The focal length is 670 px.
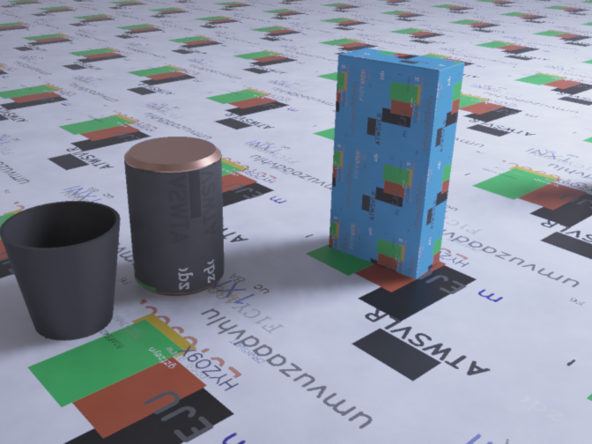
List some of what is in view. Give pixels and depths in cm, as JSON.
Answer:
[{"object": "box", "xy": [393, 157], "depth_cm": 53.0}, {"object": "cup", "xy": [69, 274], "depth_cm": 43.2}]

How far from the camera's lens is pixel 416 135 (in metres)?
0.511

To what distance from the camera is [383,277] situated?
55.7cm

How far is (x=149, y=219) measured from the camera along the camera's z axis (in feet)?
1.611

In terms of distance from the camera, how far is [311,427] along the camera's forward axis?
1.283 feet

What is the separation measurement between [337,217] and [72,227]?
225 millimetres

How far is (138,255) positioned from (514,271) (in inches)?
12.28

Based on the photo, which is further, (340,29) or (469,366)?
(340,29)

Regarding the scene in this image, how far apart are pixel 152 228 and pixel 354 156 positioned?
177 mm

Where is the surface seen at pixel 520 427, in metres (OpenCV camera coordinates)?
(0.131, 0.121, 0.398)

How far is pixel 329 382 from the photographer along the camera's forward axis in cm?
42.9

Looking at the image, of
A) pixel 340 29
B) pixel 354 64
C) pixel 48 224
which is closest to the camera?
pixel 48 224

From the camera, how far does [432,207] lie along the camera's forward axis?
53.9cm

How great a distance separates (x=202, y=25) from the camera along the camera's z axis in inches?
70.22

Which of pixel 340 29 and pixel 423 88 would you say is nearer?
pixel 423 88

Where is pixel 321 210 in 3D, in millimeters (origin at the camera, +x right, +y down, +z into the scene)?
(25, -12, 680)

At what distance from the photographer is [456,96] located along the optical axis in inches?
20.30

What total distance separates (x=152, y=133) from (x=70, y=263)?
501 mm
